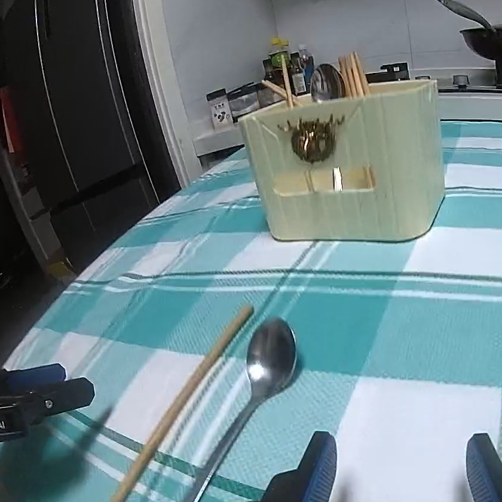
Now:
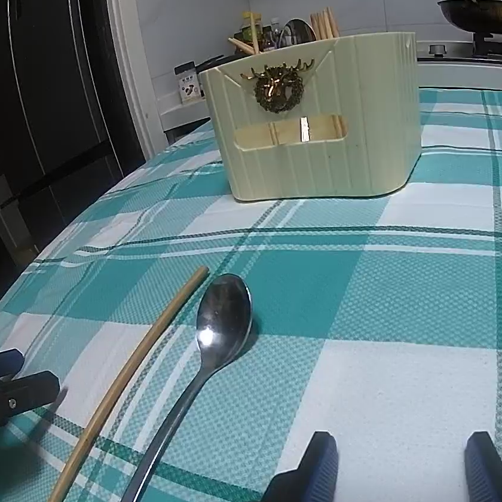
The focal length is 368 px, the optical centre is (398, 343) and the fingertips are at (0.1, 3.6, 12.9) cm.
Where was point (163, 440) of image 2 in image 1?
[219, 456]
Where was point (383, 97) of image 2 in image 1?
[407, 151]
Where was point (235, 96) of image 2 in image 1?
[272, 146]
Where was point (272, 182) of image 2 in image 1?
[308, 225]
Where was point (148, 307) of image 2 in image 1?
[198, 339]
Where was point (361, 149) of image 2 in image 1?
[389, 199]
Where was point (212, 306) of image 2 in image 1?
[261, 344]
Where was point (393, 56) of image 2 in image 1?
[416, 112]
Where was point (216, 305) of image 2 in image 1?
[264, 343]
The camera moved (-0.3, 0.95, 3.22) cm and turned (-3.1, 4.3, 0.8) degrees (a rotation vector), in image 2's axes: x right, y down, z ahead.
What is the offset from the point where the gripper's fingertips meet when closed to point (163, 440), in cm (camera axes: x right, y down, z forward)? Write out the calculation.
In image 1: (219, 456)
Lens distortion: too large to triangulate
Depth ≈ 13.2 cm
Right of the camera ≈ -10.2 cm
Down from the camera ≈ 4.2 cm
From the fingertips = (right, down, depth) - fingertips = (-10.2, 4.2, 13.2) - (0.1, 3.6, 12.9) = (-10.3, 0.6, 0.3) cm
Between the fingers? no
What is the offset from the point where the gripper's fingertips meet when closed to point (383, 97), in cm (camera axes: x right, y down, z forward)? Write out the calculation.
In image 1: (407, 151)
Lens distortion: too large to triangulate
Depth ≈ 20.9 cm
Right of the camera ≈ -1.0 cm
Down from the camera ≈ -16.7 cm
From the fingertips = (right, down, depth) - fingertips = (-1.0, -16.7, 20.9) - (0.1, 3.6, 12.9) = (-1.1, -20.3, 8.0) cm
Between the fingers? no
